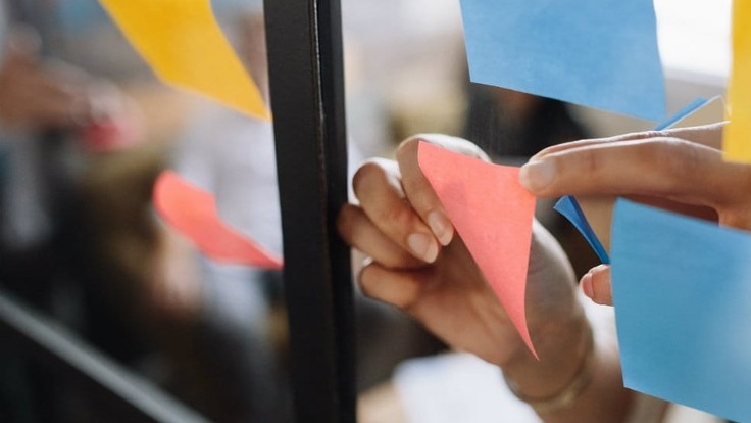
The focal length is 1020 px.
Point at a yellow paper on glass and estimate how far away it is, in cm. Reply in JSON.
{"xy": [176, 33], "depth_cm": 41.2}
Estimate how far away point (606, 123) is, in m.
0.317
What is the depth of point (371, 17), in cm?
37.5
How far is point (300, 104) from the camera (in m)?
0.356
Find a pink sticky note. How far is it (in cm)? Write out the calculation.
Position in the image: (487, 222)
Opposite edges: (454, 152), (536, 353)
Apparent size = √((536 - 454)² + (353 - 152)²) = 217 px
Actual size ≈ 6.9 cm
Distance from the camera = focal length × actual size / apparent size = 1020 × 6.9 / 217 = 32.4 cm
